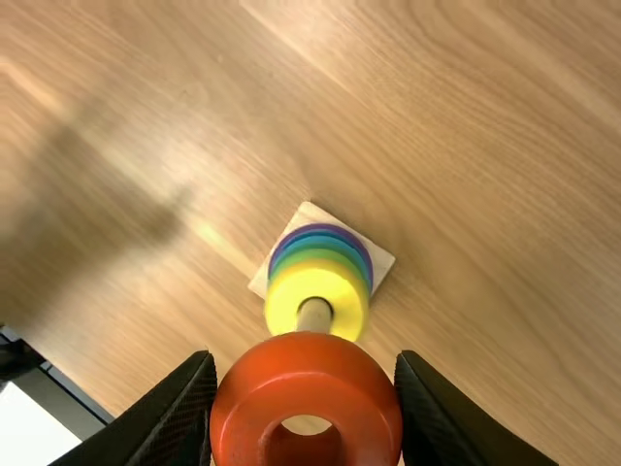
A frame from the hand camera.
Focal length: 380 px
Operator: How far is the point at 477,353 from me, looking through this camera? No need to be exact.
Robot: Around 31 centimeters.
Operator: depth from camera for the point at 401,32
No need to be exact.
Robot: Around 29 centimeters.
Operator: Camera distance of the point at 281,235? No need to be exact.
Robot: Around 29 centimeters.
